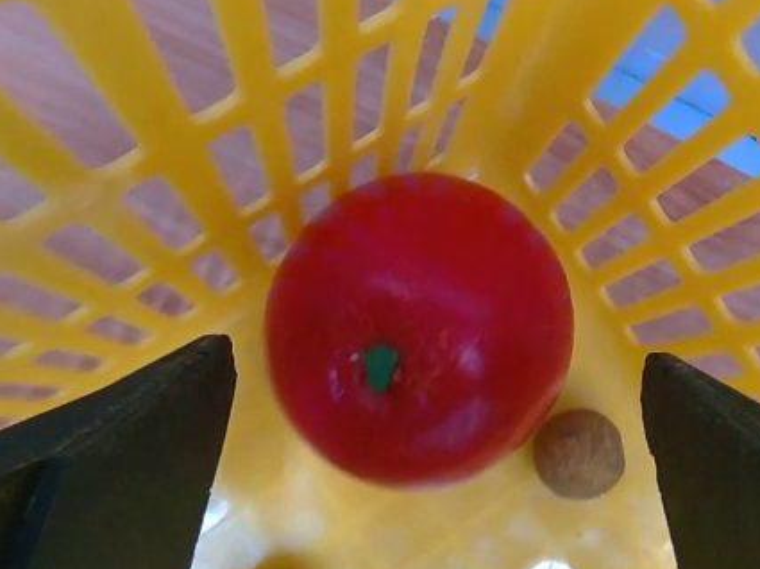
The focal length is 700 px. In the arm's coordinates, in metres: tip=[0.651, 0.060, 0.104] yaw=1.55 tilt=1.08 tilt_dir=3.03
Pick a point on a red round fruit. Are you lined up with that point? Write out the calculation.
Red round fruit: at (421, 315)
Where the gripper would land if it went straight down: (434, 363)
Error right in the picture ≈ -0.003 m
Error up in the picture ≈ 0.009 m
Picture right, in the arm's axes = (cos(yaw), sin(yaw)) = (cos(1.55), sin(1.55)) = (0.021, 1.000)
Picture up, in the arm's axes = (-sin(yaw), cos(yaw)) = (-1.000, 0.021)
Move = error right × picture right + error up × picture up = -0.003 × (0.021, 1.000) + 0.009 × (-1.000, 0.021) = (-0.009, -0.003) m
Target = tip + move = (0.651, 0.060) + (-0.009, -0.003) = (0.642, 0.057) m
Length of the move = √((-0.009)² + (-0.003)²) = 0.009 m
Lined up (within 0.02 m)? 0.009 < 0.02, so yes
